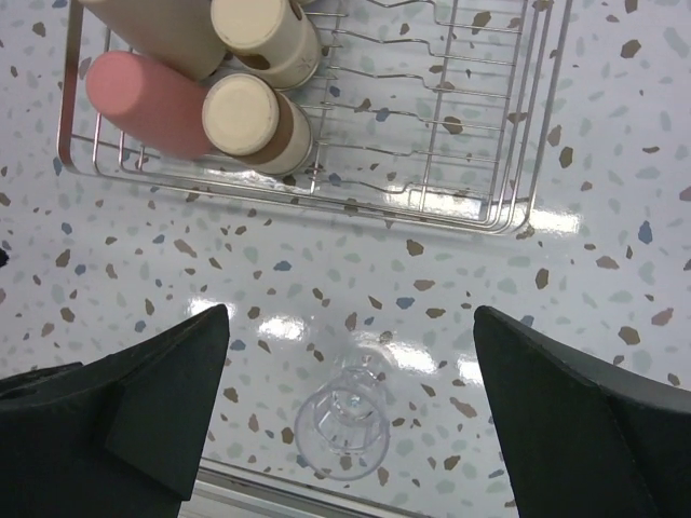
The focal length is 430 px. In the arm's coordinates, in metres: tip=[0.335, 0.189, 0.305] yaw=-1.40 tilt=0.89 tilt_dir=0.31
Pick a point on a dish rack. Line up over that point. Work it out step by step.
Dish rack: pixel (428, 97)
Going straight down, the gripper lands at: (399, 284)
Offset right in the picture ≈ 0.029 m
Offset up in the picture ≈ 0.188 m
Picture right, in the arm's axes = (cos(yaw), sin(yaw)) = (cos(-1.40), sin(-1.40)) = (0.170, -0.985)
Picture up, in the arm's axes = (-sin(yaw), cos(yaw)) = (0.985, 0.170)
Move = offset right × picture right + offset up × picture up = 0.029 × (0.170, -0.985) + 0.188 × (0.985, 0.170) = (0.190, 0.003) m
Goal = tip + move = (0.335, 0.189) + (0.190, 0.003) = (0.525, 0.192) m
Length of the move = √(0.190² + 0.003²) = 0.190 m
Already lined up (within 0.02 m)? 0.190 ≥ 0.02, so no
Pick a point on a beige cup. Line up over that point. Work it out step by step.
Beige cup: pixel (270, 35)
Going straight down, the gripper lands at: (399, 284)
Offset right in the picture ≈ -0.093 m
Offset up in the picture ≈ 0.200 m
Picture right, in the arm's axes = (cos(yaw), sin(yaw)) = (cos(-1.40), sin(-1.40)) = (0.170, -0.985)
Picture up, in the arm's axes = (-sin(yaw), cos(yaw)) = (0.985, 0.170)
Move = offset right × picture right + offset up × picture up = -0.093 × (0.170, -0.985) + 0.200 × (0.985, 0.170) = (0.181, 0.126) m
Goal = tip + move = (0.335, 0.189) + (0.181, 0.126) = (0.516, 0.315) m
Length of the move = √(0.181² + 0.126²) = 0.221 m
Already lined up (within 0.02 m)? 0.221 ≥ 0.02, so no
